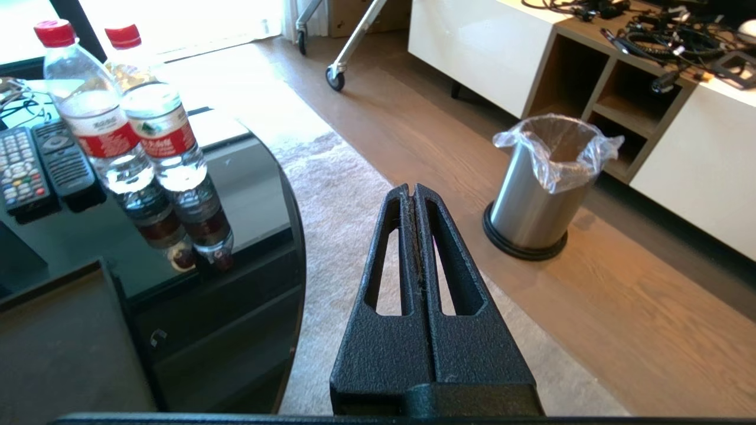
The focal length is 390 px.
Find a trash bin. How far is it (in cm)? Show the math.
Position in the image: (563, 152)
Opposite edges: (513, 256), (567, 116)
Span in the image = √((567 − 513)² + (256 − 116)²) = 150 px
Physical span ≈ 37.0 cm
Distance = focal length × physical span ÷ span in the image = 390 × 37.0 ÷ 150 = 96.2 cm
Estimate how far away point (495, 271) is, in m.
0.993
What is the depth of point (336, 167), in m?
1.251
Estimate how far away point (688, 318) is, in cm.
91.5
